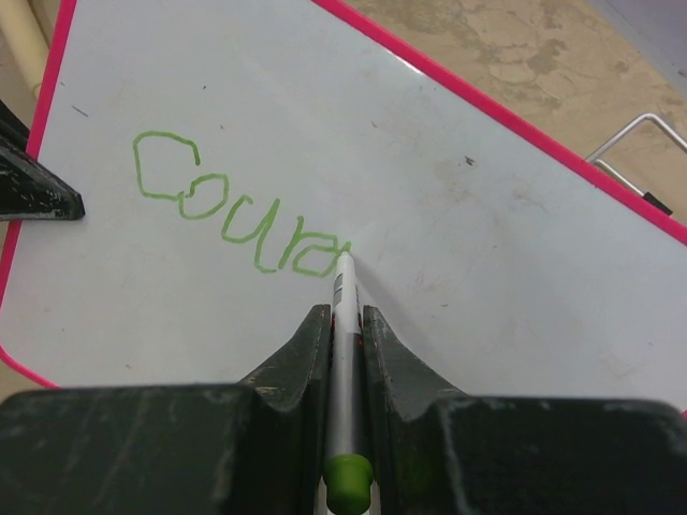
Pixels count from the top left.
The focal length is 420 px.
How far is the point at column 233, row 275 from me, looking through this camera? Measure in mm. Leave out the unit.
221
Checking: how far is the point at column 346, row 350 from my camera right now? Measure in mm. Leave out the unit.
116
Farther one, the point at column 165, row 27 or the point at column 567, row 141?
point at column 567, row 141
